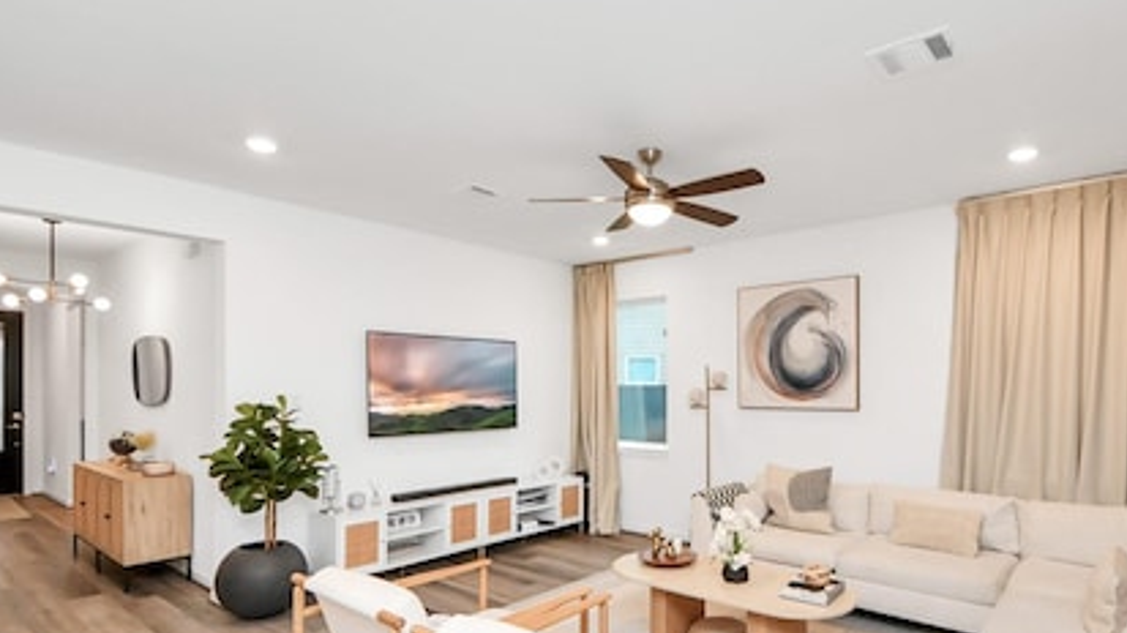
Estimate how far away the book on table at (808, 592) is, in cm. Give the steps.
Endpoints: (779, 593), (843, 592)
True size ≈ 29.8 cm
Size in pixels = √((843 − 779)² + (593 − 592)²) = 64 px
Focal length ≈ 630 px
Distance = focal length × true size / size in pixels = 630 × 29.8 / 64 = 293.3 cm
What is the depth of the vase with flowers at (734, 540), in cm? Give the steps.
Endpoints: (736, 507), (728, 582)
True size ≈ 37.4 cm
Size in pixels = √((736 − 728)² + (582 − 507)²) = 75 px
Distance = focal length × true size / size in pixels = 630 × 37.4 / 75 = 314.2 cm
